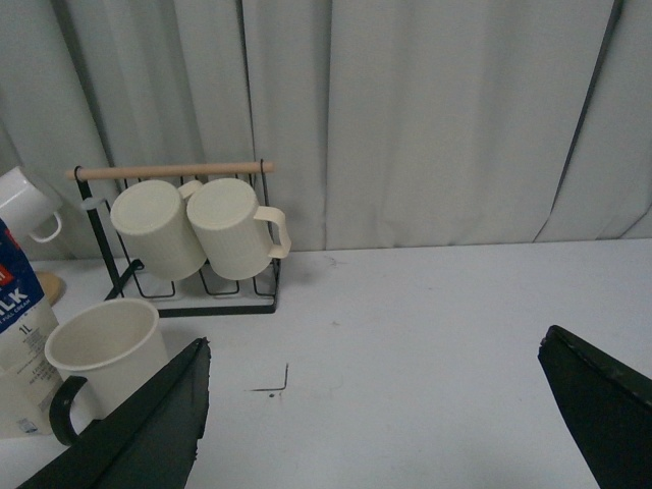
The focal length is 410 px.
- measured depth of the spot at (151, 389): 0.079 meters
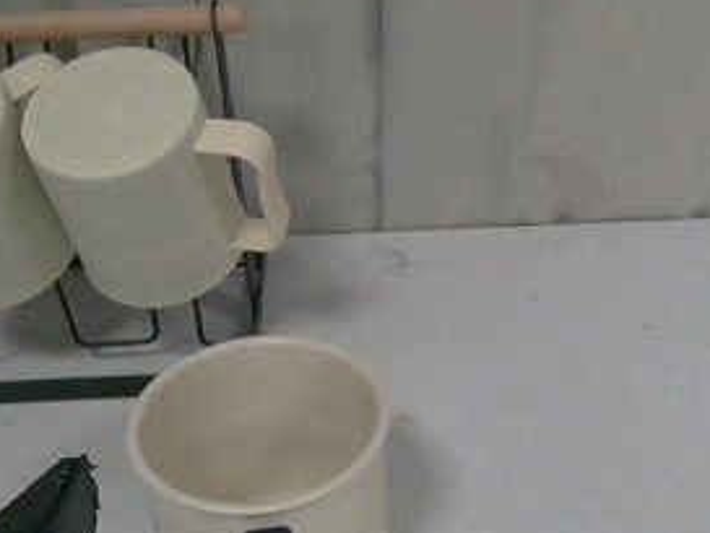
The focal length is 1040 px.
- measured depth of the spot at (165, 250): 0.462 meters
